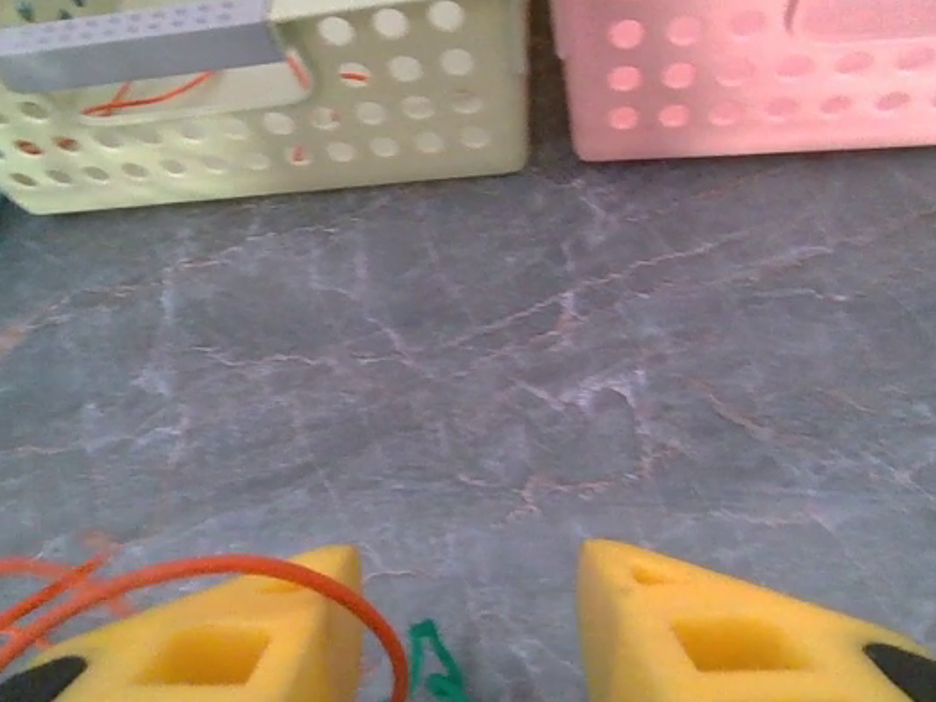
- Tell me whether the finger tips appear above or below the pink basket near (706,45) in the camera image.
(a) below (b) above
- (a)
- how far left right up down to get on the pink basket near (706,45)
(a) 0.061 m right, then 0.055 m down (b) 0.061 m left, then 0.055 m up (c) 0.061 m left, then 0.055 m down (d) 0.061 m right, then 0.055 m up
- (d)
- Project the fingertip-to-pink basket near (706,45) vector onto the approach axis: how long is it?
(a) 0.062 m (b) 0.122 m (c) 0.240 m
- (b)
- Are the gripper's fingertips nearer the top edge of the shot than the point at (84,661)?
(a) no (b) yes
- (b)
